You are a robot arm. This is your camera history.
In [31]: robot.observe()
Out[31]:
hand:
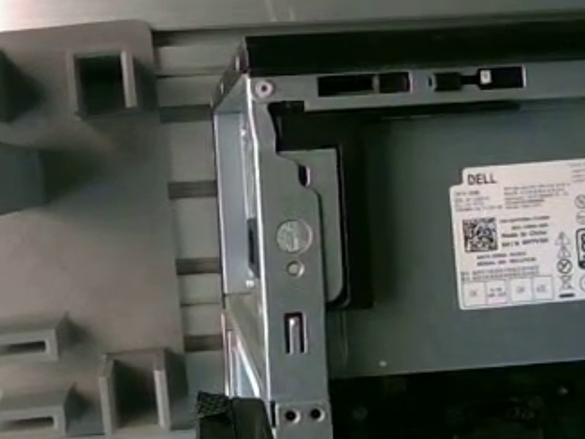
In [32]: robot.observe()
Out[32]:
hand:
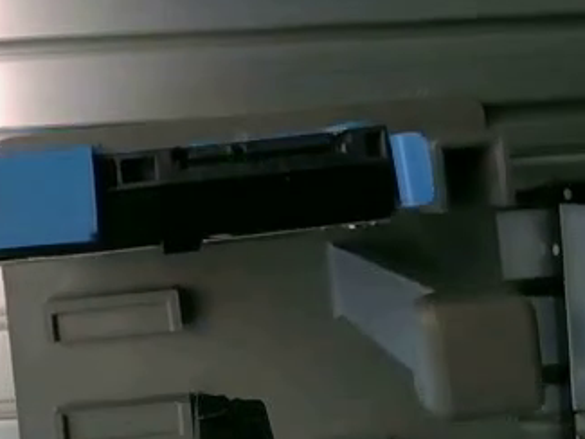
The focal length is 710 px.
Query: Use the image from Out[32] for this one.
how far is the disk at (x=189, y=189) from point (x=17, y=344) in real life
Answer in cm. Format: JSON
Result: {"value_cm": 17.8}
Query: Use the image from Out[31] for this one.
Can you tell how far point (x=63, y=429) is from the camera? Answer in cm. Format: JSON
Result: {"value_cm": 33.5}
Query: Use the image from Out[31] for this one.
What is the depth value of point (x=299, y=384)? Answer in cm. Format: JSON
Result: {"value_cm": 20.4}
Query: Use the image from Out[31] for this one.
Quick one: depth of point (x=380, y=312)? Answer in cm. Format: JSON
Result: {"value_cm": 22.1}
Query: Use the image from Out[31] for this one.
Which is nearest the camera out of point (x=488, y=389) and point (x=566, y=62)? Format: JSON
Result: {"value": "point (x=566, y=62)"}
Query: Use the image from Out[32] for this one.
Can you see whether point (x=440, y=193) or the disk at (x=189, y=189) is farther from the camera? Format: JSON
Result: {"value": "point (x=440, y=193)"}
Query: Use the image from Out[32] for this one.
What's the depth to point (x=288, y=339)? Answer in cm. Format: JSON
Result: {"value_cm": 31.9}
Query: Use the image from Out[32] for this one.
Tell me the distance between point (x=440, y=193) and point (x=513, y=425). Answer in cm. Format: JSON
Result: {"value_cm": 12.1}
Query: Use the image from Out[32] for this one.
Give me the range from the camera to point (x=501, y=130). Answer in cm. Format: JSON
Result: {"value_cm": 33.5}
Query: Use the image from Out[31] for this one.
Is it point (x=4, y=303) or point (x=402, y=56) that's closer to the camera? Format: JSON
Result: {"value": "point (x=402, y=56)"}
